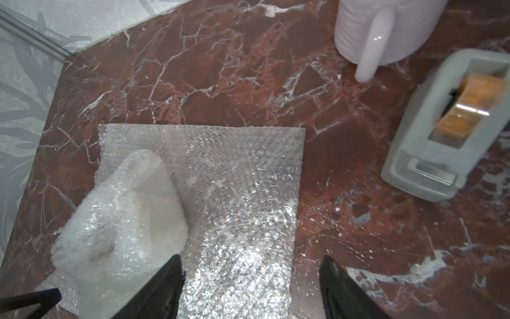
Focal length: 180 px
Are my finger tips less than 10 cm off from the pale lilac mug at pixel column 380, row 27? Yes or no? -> No
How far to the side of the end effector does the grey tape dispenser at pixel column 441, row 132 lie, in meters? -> 0.164 m right
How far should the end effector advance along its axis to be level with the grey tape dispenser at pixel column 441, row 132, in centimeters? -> Roughly 8.6 cm
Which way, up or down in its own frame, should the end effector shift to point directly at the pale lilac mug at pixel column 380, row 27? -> Up
